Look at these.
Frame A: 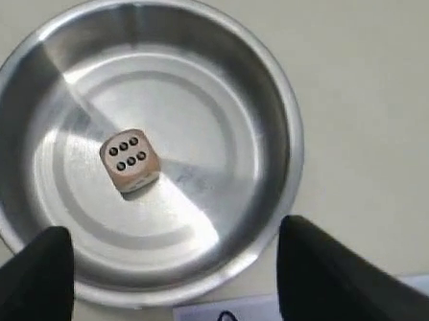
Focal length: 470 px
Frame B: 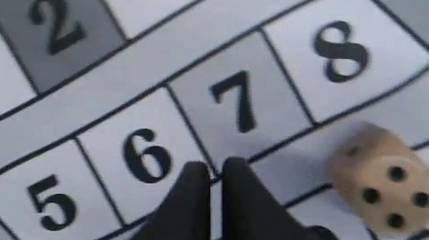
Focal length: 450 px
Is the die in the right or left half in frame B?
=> Right.
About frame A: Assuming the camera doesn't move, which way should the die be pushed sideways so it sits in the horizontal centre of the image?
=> Right.
